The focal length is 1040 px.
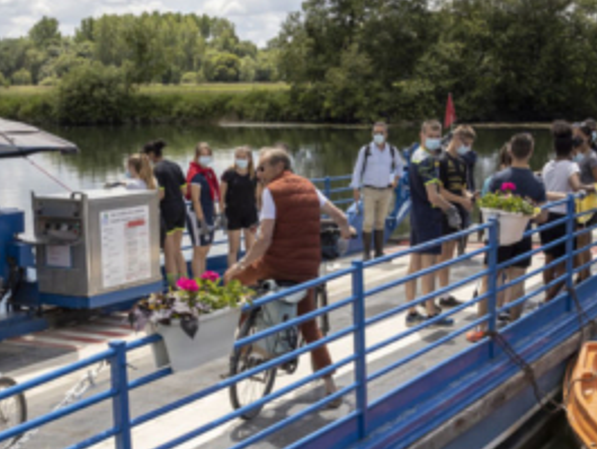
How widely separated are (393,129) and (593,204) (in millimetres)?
52530

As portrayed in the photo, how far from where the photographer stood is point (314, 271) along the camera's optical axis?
7.12m

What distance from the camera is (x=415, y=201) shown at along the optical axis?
9.72m

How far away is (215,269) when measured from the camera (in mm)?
12562

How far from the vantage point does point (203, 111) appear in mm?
74480

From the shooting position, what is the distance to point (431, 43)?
65.4 m

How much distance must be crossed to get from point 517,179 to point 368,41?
188 ft

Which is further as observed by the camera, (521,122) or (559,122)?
(521,122)

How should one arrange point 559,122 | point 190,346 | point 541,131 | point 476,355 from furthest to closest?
point 541,131
point 559,122
point 476,355
point 190,346

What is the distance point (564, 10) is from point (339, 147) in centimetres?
2171

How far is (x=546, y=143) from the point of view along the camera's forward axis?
49349 millimetres

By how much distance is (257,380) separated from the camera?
7224 mm

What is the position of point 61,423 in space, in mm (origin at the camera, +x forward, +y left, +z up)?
(7043, 1614, -1352)

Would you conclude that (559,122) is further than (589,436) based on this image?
Yes

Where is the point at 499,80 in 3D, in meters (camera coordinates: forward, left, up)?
(64.54, -12.23, 8.72)

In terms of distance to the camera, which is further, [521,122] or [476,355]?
[521,122]

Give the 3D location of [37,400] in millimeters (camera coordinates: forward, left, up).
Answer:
(7536, 1903, -1280)

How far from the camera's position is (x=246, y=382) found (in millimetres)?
7162

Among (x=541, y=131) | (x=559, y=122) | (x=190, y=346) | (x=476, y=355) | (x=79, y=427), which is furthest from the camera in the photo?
(x=541, y=131)

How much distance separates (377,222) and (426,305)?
9.46 feet

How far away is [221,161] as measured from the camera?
44306 millimetres

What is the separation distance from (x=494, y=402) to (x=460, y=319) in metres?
2.02

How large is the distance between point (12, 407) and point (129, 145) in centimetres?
4955
